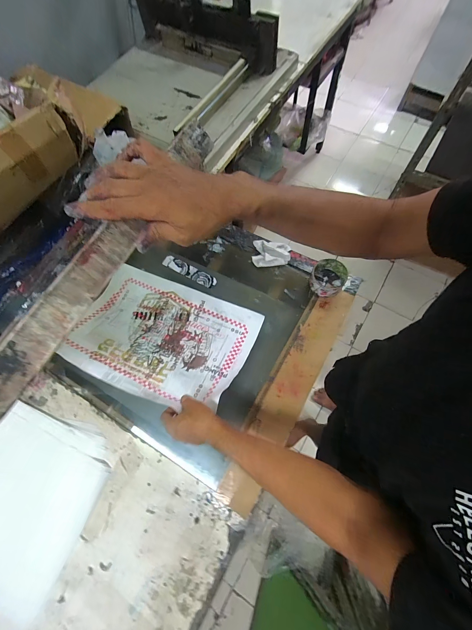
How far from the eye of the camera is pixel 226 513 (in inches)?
19.61

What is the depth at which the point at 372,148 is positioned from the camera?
5.737 feet

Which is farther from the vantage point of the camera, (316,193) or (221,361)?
(221,361)

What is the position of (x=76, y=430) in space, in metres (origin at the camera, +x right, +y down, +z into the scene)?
(-0.349, 0.253, 0.561)

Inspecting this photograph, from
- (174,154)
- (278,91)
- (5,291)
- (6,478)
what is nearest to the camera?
(174,154)

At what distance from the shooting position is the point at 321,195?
32.9 centimetres

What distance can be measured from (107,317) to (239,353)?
33.4 centimetres

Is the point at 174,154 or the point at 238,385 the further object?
the point at 238,385

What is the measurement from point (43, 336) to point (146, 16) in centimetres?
131.5

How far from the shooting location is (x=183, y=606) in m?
0.46

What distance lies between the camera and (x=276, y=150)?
1511 millimetres

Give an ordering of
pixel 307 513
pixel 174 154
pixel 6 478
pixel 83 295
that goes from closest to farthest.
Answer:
pixel 83 295 < pixel 174 154 < pixel 307 513 < pixel 6 478

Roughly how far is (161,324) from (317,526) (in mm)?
482

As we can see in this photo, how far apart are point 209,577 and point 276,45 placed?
1.49 m

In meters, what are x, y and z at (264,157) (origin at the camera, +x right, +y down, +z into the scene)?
(0.161, -0.905, 1.471)

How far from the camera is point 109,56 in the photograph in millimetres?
1061

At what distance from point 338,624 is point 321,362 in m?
0.71

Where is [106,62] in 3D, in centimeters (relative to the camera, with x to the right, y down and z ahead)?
(-54.6, -106.0, 107.5)

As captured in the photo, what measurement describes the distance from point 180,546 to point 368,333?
49.07 inches

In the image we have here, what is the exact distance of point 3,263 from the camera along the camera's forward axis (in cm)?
79.7

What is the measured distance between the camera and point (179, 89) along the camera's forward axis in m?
0.90

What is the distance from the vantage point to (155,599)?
0.46 m

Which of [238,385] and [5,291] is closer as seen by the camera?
[238,385]
